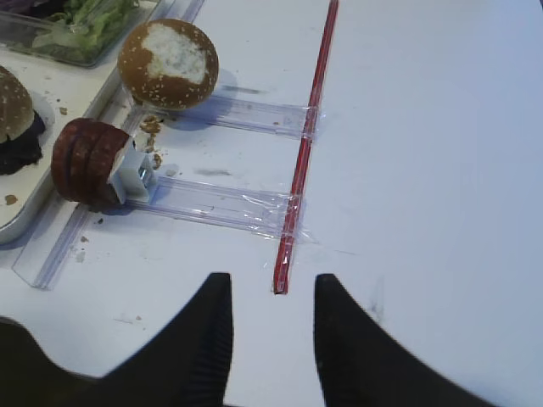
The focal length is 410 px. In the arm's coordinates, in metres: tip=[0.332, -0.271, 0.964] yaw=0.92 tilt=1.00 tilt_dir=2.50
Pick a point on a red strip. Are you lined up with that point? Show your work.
Red strip: pixel (299, 182)
Spot straight below the gripper: (274, 403)
Gap right in the picture ≈ 0.022 m
Gap up in the picture ≈ 0.170 m
Picture right, in the arm's axes = (cos(yaw), sin(yaw)) = (cos(0.92), sin(0.92)) = (0.606, 0.796)
Picture up, in the arm's axes = (-sin(yaw), cos(yaw)) = (-0.796, 0.606)
Move = gap right * picture right + gap up * picture up = 0.022 * (0.606, 0.796) + 0.170 * (-0.796, 0.606) = (-0.122, 0.121) m
New position = tip + move = (0.332, -0.271) + (-0.122, 0.121) = (0.210, -0.150) m
Distance to move = sqrt((-0.122)^2 + 0.121^2) = 0.172 m
Lined up (within 0.02 m)? 0.172 >= 0.02, so no
